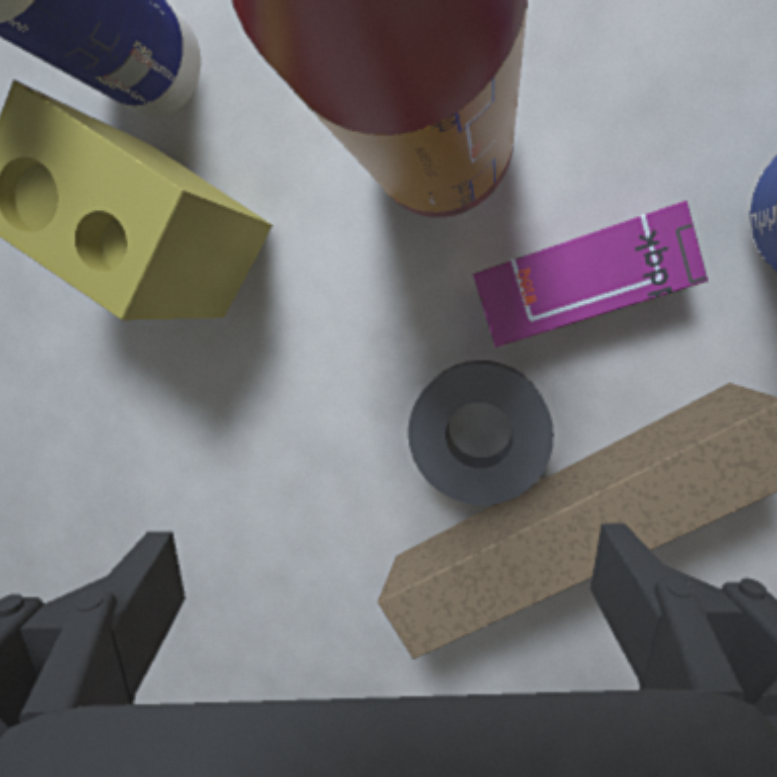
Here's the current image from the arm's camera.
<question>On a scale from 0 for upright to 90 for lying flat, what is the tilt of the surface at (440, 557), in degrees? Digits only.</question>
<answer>0</answer>
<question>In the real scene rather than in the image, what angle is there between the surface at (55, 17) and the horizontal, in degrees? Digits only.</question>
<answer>90</answer>
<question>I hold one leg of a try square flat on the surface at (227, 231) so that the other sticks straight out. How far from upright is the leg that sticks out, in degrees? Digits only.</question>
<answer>90</answer>
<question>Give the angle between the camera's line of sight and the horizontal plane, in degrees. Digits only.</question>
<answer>75</answer>
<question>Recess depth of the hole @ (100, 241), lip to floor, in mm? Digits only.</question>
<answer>13</answer>
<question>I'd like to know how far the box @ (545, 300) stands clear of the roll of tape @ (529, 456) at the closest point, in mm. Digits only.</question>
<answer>8</answer>
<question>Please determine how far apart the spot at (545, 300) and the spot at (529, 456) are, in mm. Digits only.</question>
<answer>72</answer>
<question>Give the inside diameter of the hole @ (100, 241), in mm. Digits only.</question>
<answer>23</answer>
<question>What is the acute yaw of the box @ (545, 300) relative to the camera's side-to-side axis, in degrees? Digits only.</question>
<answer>19</answer>
